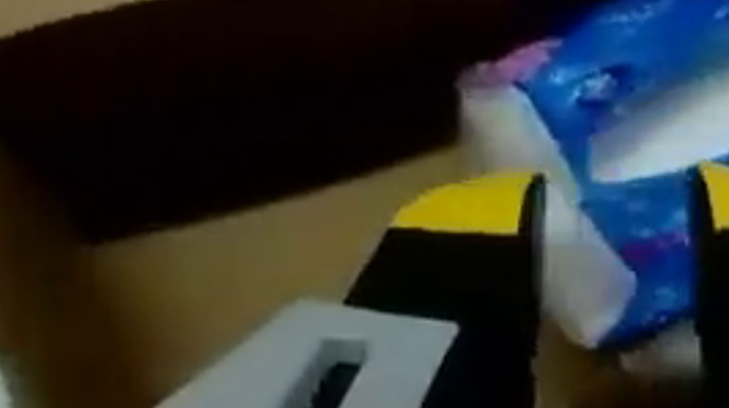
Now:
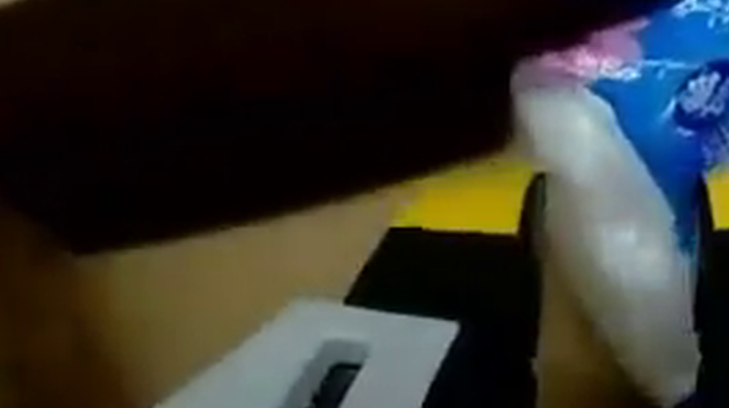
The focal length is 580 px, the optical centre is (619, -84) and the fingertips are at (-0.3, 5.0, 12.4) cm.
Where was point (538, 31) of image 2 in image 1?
[475, 47]
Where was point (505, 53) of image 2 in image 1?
[450, 64]
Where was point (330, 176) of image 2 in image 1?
[312, 173]
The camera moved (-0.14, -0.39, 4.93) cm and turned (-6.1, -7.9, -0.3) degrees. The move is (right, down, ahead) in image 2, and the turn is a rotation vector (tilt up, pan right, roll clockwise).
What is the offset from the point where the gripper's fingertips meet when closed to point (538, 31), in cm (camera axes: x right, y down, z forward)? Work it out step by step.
Match in image 1: (475, 47)
Lens distortion: too large to triangulate
Depth ≈ 13.6 cm
Right of the camera = (x − centre x) × depth / focal length = (538 − 619) × 13.6 / 580 = -1.9 cm
Down from the camera = (y − centre y) × depth / focal length = (31 − (-84)) × 13.6 / 580 = 2.7 cm
From the fingertips = (right, down, depth) − fingertips = (-1.9, 2.7, 13.6) − (-0.3, 5.0, 12.4) = (-1.6, -2.3, 1.2) cm
Between the fingers? no
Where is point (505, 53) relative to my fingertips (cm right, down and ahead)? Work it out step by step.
Match in image 1: (450, 64)
Lens distortion: too large to triangulate
Depth ≈ 13.7 cm
Right of the camera = (x − centre x) × depth / focal length = (505 − 619) × 13.7 / 580 = -2.7 cm
Down from the camera = (y − centre y) × depth / focal length = (53 − (-84)) × 13.7 / 580 = 3.2 cm
From the fingertips = (right, down, depth) − fingertips = (-2.7, 3.2, 13.7) − (-0.3, 5.0, 12.4) = (-2.4, -1.8, 1.3) cm
Between the fingers? maybe
